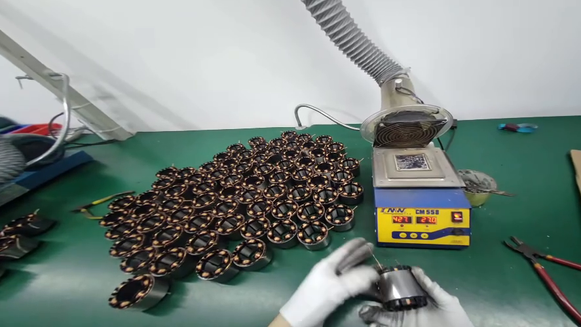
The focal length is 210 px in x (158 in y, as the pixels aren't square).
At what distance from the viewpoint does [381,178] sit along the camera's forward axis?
13.28 inches

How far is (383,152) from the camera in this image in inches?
15.41

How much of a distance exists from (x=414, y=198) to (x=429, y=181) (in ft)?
0.159

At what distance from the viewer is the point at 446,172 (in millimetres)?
304

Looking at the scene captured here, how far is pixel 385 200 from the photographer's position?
0.309 m

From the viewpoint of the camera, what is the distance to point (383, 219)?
12.17 inches

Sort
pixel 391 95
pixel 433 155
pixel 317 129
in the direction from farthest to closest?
1. pixel 317 129
2. pixel 391 95
3. pixel 433 155

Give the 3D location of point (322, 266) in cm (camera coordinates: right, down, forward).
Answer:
(4.3, 17.6, 27.0)

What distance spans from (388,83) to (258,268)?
0.542 meters

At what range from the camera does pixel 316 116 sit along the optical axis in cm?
78.3

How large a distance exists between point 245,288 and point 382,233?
244 millimetres

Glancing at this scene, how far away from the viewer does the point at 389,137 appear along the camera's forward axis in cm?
38.0

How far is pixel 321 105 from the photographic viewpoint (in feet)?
2.424

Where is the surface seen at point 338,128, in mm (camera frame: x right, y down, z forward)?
(171, -166, 725)

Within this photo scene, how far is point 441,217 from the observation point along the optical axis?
10.81 inches

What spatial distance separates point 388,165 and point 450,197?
0.119 m

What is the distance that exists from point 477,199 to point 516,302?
0.617 feet

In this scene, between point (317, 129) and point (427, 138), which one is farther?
point (317, 129)

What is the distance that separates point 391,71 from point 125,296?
2.273 feet

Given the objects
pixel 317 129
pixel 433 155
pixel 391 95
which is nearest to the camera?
pixel 433 155

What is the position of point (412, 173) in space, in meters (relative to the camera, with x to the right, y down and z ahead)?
(0.209, 0.024, 0.322)

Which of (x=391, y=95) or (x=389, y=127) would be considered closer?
(x=389, y=127)
